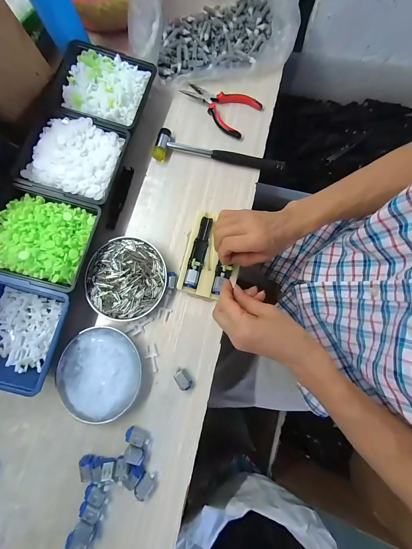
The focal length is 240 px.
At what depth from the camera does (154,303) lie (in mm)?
380

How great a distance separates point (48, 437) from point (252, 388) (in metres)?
0.37

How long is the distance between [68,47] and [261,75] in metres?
0.36

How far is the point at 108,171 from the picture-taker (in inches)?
14.66

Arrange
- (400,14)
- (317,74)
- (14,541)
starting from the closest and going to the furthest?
1. (14,541)
2. (400,14)
3. (317,74)

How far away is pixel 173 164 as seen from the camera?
0.43m

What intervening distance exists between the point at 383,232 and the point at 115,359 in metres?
0.41

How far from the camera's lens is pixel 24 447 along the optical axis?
1.249ft

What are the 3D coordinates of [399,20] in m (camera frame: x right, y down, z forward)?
(0.384, -0.514, 0.457)

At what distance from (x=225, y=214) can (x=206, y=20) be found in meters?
0.47

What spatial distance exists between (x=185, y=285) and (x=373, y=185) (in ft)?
0.99

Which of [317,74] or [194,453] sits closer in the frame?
[194,453]

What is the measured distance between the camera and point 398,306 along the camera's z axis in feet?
0.97

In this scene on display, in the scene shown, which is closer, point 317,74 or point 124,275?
point 124,275

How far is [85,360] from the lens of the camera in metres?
0.38

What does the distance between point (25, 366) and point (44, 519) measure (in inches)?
8.24

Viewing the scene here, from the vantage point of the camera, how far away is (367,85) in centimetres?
57.1

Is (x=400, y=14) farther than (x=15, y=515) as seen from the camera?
Yes

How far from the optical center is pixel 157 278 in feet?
1.26

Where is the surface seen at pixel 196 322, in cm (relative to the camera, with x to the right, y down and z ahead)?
(-2.0, 7.3, 39.8)

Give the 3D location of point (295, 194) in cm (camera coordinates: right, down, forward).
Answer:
(18.5, -17.5, 50.8)

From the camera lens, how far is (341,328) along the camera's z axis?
37.4 cm

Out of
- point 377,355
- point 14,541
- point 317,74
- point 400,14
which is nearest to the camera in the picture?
point 377,355
